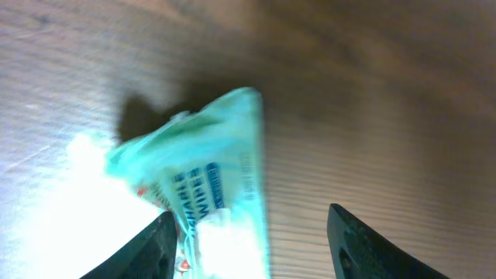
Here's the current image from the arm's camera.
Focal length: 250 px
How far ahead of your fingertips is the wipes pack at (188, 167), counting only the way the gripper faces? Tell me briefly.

Roughly 0.5 inches.

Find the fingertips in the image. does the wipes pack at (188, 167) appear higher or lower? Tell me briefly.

The wipes pack at (188, 167) is higher in the image.

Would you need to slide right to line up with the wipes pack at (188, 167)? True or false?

false

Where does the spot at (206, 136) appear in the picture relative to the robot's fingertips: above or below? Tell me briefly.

The spot at (206, 136) appears above the robot's fingertips in the picture.

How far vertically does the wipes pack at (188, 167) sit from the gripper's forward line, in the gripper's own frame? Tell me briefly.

0.8 inches up in the tool frame.

